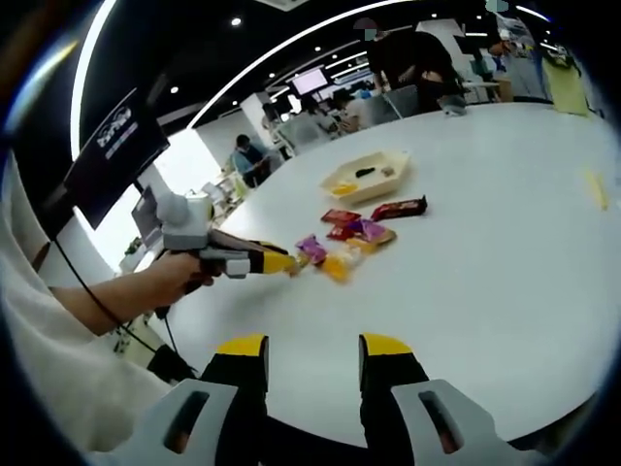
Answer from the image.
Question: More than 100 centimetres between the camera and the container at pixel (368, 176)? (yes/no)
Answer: No.

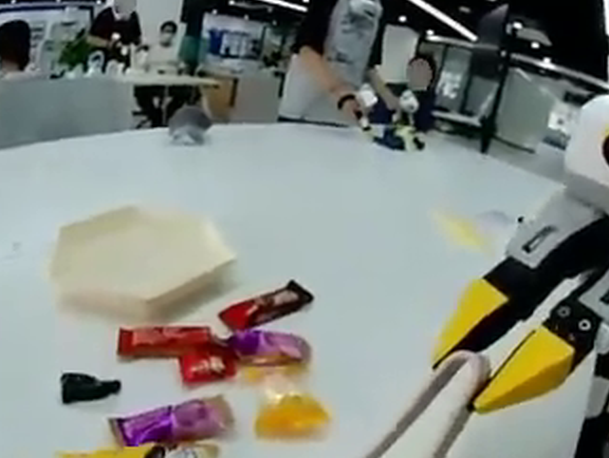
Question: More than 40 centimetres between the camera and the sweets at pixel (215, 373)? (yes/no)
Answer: No.

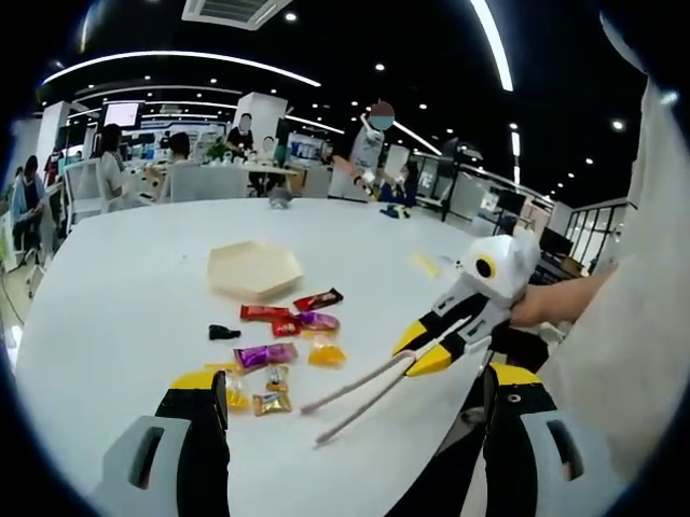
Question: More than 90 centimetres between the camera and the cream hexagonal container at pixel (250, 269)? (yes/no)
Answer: No.

